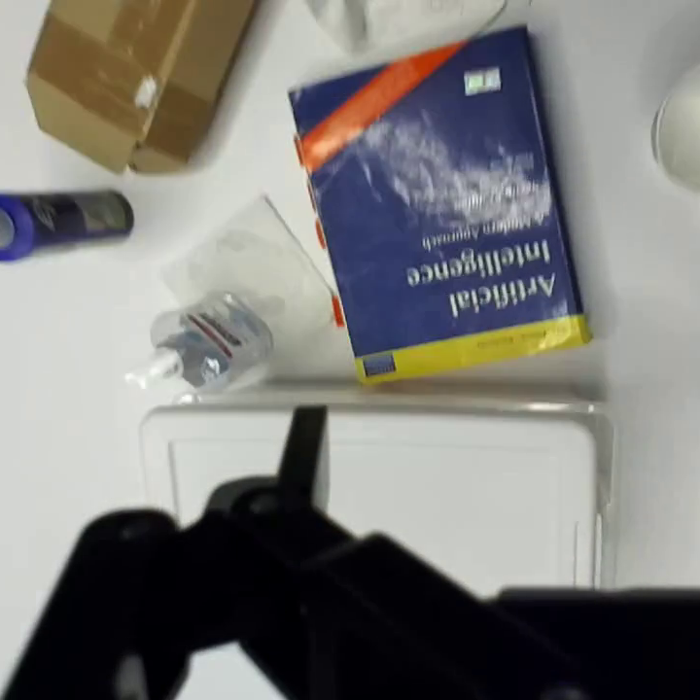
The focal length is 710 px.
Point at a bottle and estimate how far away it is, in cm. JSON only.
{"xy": [17, 225], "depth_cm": 49.8}
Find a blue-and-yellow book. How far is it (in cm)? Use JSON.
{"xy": [419, 129], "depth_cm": 52.9}
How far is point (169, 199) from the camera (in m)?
0.61
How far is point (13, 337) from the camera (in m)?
0.67
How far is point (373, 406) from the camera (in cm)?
49.4
